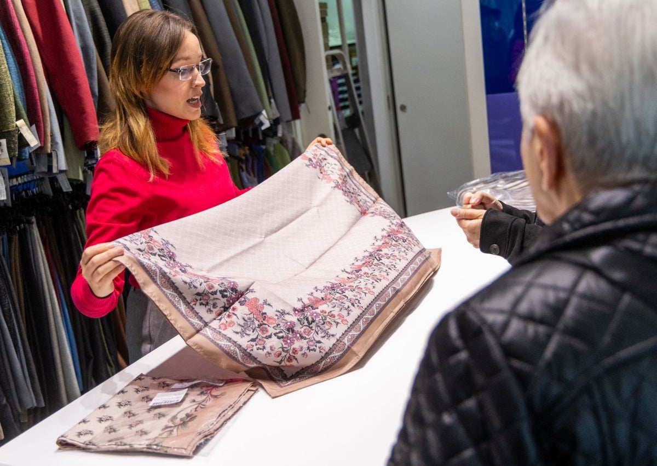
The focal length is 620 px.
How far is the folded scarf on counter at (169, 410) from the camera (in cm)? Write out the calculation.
Opposite edges: (57, 444), (257, 386)
Physical span ~ 40.1 cm
Apparent span = sqrt((257 - 57)**2 + (444 - 386)**2) = 208 px
Depth = focal length * physical span / apparent span = 620 * 40.1 / 208 = 119.5 cm
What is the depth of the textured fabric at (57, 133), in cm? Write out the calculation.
Opposite edges: (46, 84), (63, 171)
Physical span ~ 36.0 cm
Apparent span = sqrt((63 - 46)**2 + (171 - 84)**2) = 89 px
Depth = focal length * physical span / apparent span = 620 * 36.0 / 89 = 250.8 cm
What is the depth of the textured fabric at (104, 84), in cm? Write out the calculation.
Opposite edges: (98, 53), (100, 123)
Physical span ~ 30.9 cm
Apparent span = sqrt((100 - 98)**2 + (123 - 53)**2) = 70 px
Depth = focal length * physical span / apparent span = 620 * 30.9 / 70 = 273.7 cm
